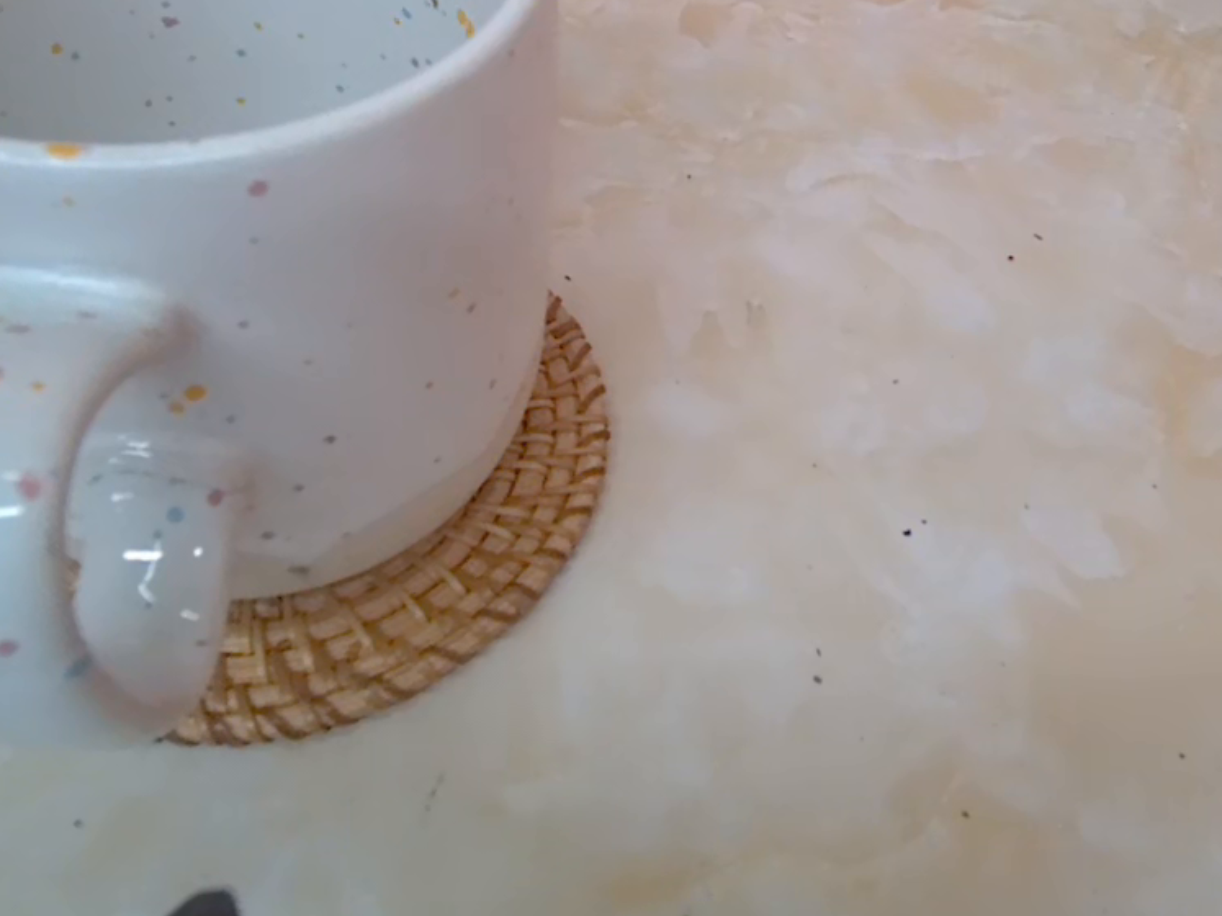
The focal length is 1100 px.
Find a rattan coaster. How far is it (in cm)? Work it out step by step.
Location: (349, 646)
Edge pixels: (236, 745), (604, 394)
Size in the image = √((604 - 236)² + (745 - 394)²) = 509 px
Actual size ≈ 8.3 cm
Depth = focal length × actual size / size in the image = 1100 × 8.3 / 509 = 17.9 cm
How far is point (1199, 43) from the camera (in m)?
0.36
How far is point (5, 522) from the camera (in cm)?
8.9
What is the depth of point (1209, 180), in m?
0.31
